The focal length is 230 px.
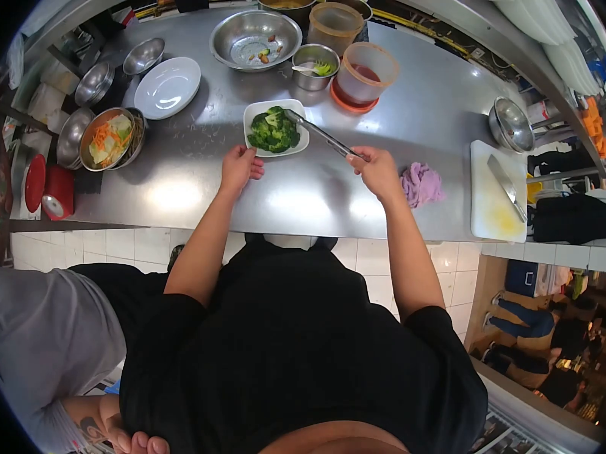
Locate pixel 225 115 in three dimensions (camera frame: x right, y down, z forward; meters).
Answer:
(-0.207, -0.292, 0.537)

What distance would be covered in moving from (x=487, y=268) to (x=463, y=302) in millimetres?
471

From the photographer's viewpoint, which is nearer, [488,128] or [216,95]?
[216,95]

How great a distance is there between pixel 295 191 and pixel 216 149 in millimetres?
228

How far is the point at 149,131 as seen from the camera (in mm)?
502

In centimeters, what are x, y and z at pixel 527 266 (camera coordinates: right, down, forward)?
(242.3, 43.7, 160.6)

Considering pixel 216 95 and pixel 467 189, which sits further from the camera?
pixel 467 189

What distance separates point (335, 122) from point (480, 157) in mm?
532

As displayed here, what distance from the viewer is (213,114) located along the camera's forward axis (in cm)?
53.1

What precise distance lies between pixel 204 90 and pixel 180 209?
334mm

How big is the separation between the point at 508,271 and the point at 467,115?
2.381 meters

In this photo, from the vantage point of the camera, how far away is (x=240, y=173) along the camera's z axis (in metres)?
0.456

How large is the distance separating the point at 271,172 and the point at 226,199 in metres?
0.160

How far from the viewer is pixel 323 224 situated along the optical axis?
0.612m

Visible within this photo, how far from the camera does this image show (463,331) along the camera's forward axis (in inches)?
67.00

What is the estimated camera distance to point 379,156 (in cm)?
38.6

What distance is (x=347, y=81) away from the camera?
51.7cm

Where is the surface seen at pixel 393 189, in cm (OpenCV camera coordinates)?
(15.4, -6.4, 37.4)

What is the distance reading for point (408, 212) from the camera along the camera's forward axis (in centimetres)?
37.6

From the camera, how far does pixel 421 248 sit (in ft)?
1.232
